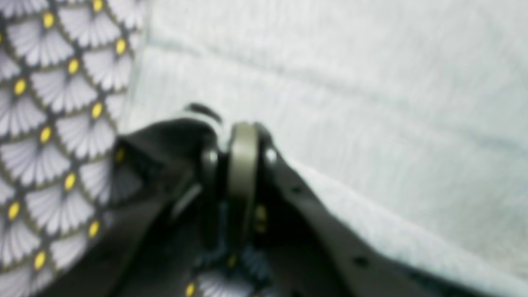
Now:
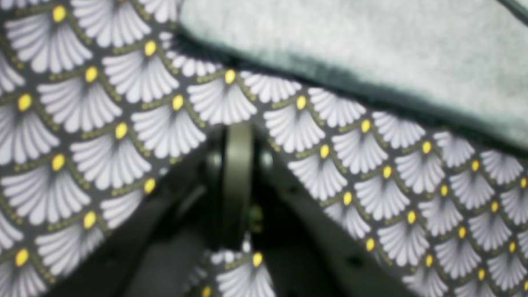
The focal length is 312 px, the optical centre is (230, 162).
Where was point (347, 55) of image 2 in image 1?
[278, 51]
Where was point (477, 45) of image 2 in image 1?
[388, 45]
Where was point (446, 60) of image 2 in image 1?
[362, 56]
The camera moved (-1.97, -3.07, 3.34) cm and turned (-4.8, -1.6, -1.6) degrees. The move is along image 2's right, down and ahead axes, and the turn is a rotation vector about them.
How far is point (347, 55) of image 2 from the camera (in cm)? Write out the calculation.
Same point in image 1: (278, 51)
Lens distortion: small
Corrected for the turn = (278, 51) rotated by (4.8, 1.6, 1.6) degrees = (292, 22)
Shift in x = 292 - 347 = -55 px
Pixels from centre = 292 - 230 = 62 px
Depth = (focal length × move right - pixels from centre × move ahead) / shift = (312 × (-1.97) - 62 × 3.34) / (-55) = (-614.64 - 207.08) / (-55) = -821.72 / (-55) = 14.9 cm
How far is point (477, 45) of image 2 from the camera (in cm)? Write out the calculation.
Same point in image 1: (388, 45)
Lens distortion: small
Corrected for the turn = (388, 45) rotated by (4.8, 1.6, 1.6) degrees = (409, 17)
Shift in x = 409 - 477 = -68 px
Pixels from centre = 409 - 230 = 179 px
Depth = (focal length × move right - pixels from centre × move ahead) / shift = (312 × (-1.97) - 179 × 3.34) / (-68) = (-614.64 - 597.86) / (-68) = -1212.5 / (-68) = 17.8 cm
